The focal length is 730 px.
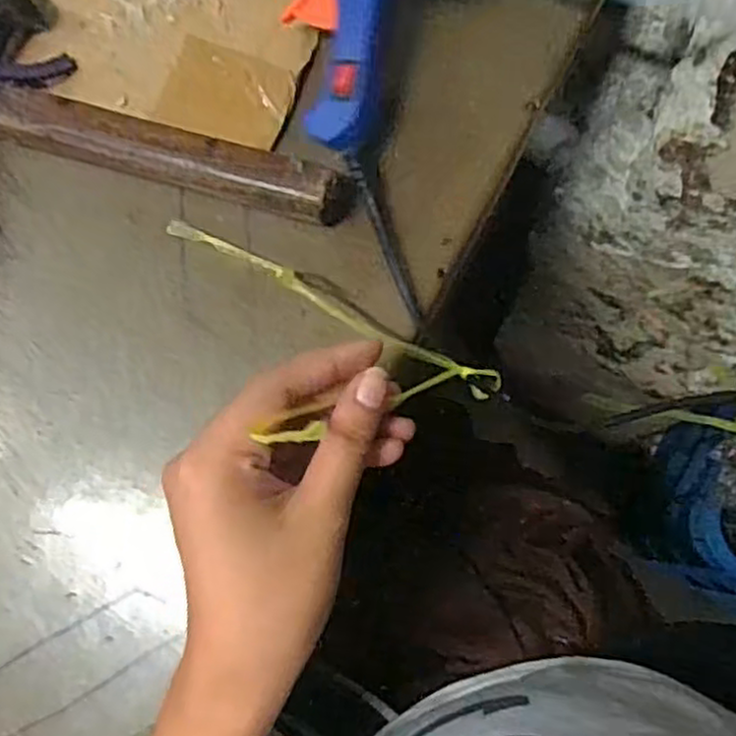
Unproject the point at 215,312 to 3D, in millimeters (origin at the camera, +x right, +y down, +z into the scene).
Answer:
(-66, -22, 331)

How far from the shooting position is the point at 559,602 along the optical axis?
40.9cm

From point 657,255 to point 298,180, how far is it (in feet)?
0.81

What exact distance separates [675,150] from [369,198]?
0.15 m

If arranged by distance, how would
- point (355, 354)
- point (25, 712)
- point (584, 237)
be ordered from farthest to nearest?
point (584, 237), point (25, 712), point (355, 354)

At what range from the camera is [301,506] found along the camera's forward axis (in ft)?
0.80

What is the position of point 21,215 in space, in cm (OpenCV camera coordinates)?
(-15.6, -6.6, 35.1)

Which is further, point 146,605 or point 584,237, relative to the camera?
point 584,237

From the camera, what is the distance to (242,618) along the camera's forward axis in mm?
234

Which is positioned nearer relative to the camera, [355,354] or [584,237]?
[355,354]

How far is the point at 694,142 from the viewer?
13.37 inches

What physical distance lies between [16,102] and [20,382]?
0.12 meters

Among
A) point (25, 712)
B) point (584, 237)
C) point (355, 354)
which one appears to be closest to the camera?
point (355, 354)

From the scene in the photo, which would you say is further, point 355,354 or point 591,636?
point 591,636

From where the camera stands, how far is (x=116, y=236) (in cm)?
34.3

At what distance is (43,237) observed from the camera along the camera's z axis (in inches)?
13.70

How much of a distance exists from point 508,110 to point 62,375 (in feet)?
0.75

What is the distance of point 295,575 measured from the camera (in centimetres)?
24.0

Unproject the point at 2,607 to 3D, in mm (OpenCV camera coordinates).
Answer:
(-156, 105, 312)

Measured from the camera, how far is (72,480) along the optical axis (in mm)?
322

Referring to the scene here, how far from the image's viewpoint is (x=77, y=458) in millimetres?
324

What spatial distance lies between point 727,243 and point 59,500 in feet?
1.18

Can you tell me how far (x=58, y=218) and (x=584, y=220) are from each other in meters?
0.31
